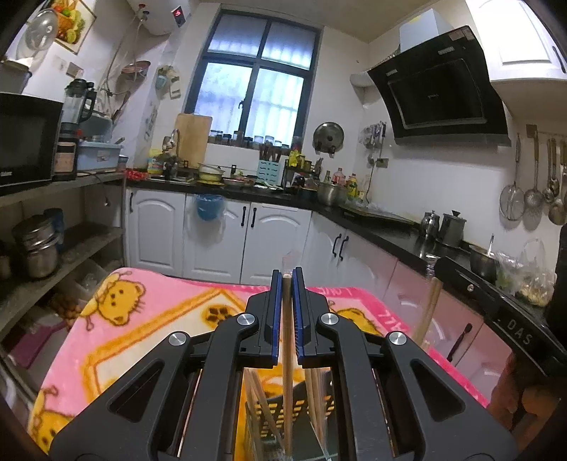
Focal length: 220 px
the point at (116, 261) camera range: 112 cm
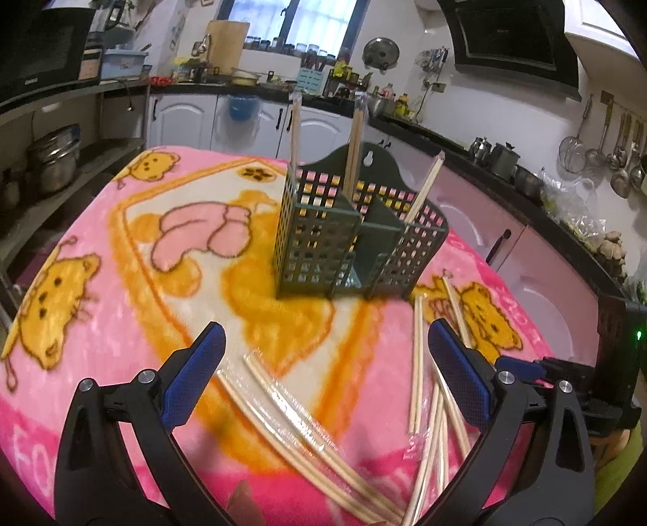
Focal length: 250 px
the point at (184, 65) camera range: 110 cm
